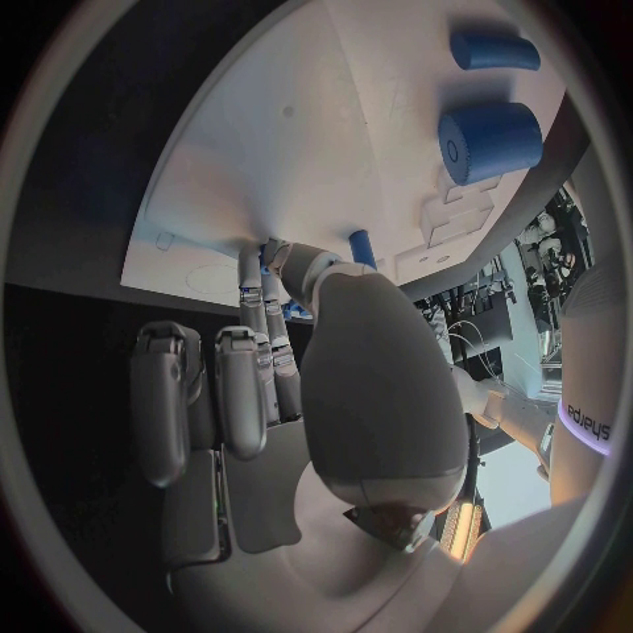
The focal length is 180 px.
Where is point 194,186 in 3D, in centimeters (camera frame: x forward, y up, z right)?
(7.5, 5.6, -6.4)

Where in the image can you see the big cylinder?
[488, 139]

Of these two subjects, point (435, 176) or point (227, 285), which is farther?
point (227, 285)

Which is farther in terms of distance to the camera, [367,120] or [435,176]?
[435,176]

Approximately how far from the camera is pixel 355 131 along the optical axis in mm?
69

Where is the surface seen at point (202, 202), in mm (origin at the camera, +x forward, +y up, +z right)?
(86, 54, -65)

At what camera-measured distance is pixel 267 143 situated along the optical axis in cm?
6.8

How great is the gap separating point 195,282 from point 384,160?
189 mm

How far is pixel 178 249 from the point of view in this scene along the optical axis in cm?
11.4

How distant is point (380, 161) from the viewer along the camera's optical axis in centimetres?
8.7

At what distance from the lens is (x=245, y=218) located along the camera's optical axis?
0.357 feet

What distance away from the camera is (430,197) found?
0.12m

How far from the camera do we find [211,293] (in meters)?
0.20

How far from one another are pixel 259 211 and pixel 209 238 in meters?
0.04

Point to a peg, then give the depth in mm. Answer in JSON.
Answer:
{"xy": [361, 245], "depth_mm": 134}

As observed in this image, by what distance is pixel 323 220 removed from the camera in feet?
0.43

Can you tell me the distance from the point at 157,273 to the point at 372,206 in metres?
0.19

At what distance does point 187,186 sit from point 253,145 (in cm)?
4.1

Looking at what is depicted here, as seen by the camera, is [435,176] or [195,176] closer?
[195,176]
